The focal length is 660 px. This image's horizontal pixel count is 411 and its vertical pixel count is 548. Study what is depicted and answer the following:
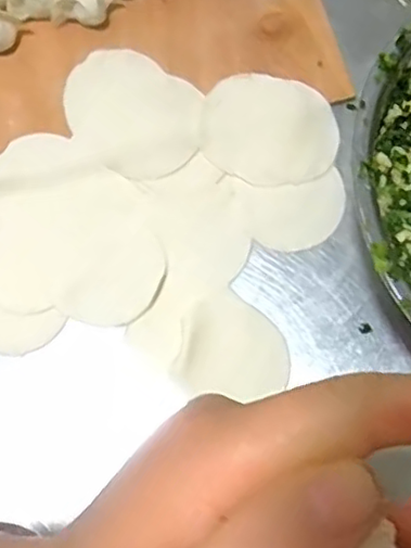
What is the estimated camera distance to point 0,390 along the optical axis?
0.419 metres

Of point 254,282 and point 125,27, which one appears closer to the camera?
point 254,282

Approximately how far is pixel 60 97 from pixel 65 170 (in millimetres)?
59

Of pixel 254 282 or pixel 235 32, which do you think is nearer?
pixel 254 282

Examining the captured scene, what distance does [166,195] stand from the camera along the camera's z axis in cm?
43.7

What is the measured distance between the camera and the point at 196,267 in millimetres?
426

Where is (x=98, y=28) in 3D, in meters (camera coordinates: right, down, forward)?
(-0.080, -0.182, 0.477)

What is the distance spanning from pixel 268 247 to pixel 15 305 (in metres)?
0.166

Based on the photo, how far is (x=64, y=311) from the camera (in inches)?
16.77

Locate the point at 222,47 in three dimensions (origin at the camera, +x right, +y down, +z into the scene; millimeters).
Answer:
(13, -168, 472)

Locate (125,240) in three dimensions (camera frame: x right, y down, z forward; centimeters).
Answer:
(-5.2, -2.2, 43.2)

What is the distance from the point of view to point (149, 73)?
0.457m

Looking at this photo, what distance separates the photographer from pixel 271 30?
470 mm

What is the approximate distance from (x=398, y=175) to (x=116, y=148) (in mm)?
189

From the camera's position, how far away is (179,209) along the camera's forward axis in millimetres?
435

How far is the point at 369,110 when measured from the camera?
35.7 cm

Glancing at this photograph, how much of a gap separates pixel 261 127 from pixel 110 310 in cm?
15.8

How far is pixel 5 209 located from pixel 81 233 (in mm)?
57

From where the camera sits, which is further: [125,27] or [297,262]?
[125,27]

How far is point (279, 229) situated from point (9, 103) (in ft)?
0.699

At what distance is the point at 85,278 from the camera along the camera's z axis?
429 millimetres
